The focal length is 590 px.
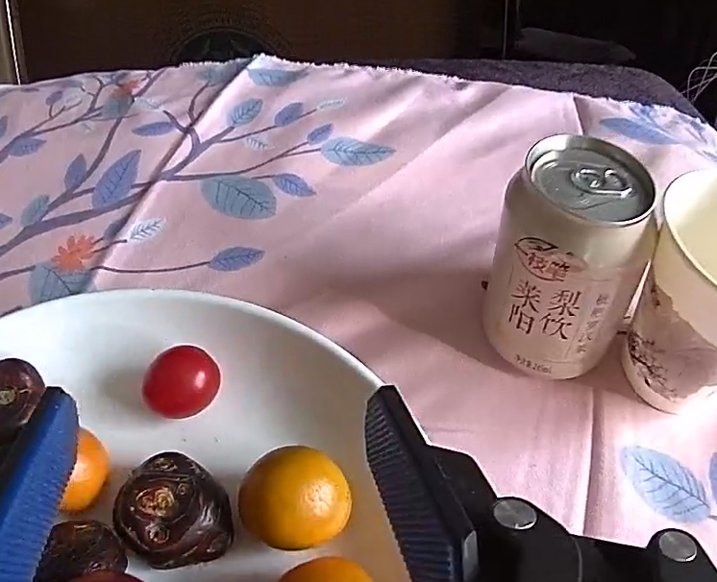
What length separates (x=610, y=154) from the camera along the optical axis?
22.1 centimetres

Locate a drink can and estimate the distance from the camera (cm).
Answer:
(567,257), 20.4 cm

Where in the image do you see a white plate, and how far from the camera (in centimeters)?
(317,353), 22.5 centimeters

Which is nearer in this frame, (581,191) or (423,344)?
(581,191)

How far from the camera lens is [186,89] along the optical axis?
406mm

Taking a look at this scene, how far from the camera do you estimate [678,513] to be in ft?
0.670

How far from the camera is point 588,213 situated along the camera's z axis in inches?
7.85

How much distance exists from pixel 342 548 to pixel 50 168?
0.307m

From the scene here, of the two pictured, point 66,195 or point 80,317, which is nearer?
point 80,317

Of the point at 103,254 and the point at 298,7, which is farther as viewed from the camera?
the point at 298,7

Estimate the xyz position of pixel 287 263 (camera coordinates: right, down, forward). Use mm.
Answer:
(-36, -14, 300)

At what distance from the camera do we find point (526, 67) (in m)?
0.443

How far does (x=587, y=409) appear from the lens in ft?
0.797

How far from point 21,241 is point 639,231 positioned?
1.062 feet

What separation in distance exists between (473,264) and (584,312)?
88 mm

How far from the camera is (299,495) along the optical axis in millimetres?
181

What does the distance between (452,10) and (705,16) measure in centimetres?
45.4

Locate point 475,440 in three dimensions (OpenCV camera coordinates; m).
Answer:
(0.050, 0.061, 0.237)

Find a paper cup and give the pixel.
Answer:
[711,296]

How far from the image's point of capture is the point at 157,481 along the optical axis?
0.191 m

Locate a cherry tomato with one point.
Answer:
(183, 382)
